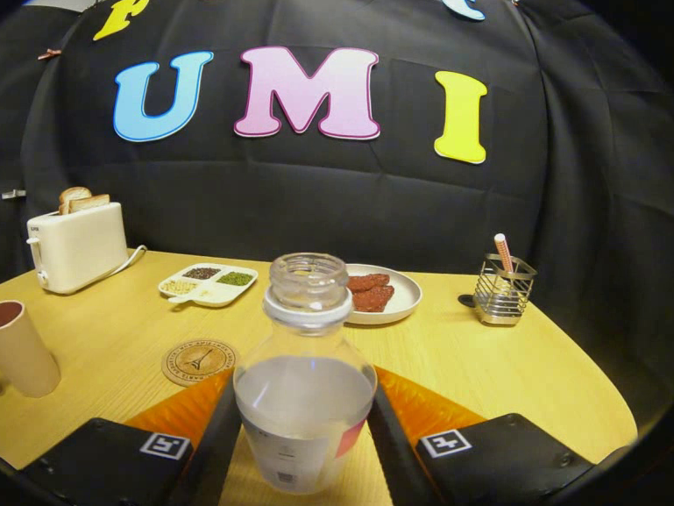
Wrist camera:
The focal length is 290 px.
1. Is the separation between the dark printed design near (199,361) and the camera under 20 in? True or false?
true
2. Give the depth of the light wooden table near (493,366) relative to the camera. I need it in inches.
11.5
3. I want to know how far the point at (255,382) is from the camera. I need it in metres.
0.102
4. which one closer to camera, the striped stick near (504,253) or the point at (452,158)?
striped stick near (504,253)
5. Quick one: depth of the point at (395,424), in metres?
0.089
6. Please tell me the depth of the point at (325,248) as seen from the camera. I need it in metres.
0.666
